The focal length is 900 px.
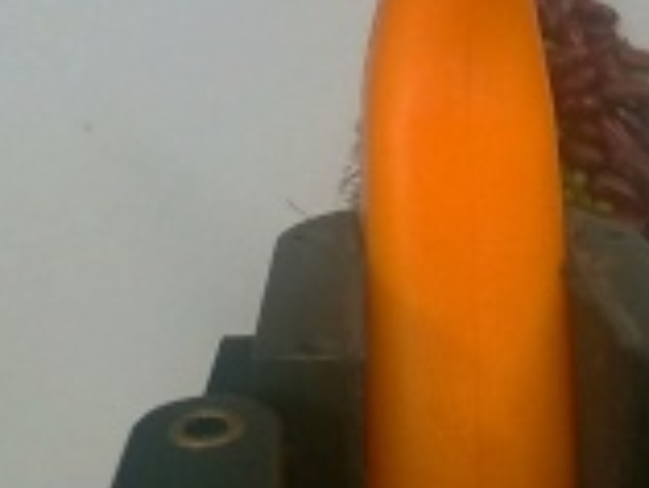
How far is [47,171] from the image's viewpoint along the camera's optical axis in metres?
0.282

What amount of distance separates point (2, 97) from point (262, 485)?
0.269m

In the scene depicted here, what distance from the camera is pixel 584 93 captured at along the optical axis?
0.816 feet

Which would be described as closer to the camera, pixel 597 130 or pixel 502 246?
pixel 502 246

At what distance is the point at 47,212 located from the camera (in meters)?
0.273

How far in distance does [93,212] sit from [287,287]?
0.623ft

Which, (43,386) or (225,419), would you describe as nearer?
(225,419)

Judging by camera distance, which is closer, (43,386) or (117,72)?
(43,386)

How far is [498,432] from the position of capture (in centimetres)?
8.5

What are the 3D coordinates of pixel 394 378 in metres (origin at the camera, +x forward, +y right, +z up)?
(0.087, 0.007, -0.013)

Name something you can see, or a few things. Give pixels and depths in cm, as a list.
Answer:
- handle (452, 51): 8.2 cm

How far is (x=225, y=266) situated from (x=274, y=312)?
163mm

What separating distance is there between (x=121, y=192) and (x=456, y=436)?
202 mm

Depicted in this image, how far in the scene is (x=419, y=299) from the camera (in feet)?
0.280

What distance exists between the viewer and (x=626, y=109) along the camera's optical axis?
0.244 m

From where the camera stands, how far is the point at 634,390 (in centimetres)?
7.3

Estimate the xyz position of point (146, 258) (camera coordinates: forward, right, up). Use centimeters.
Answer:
(25.5, -4.9, -0.4)

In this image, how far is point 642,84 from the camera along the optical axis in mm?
247
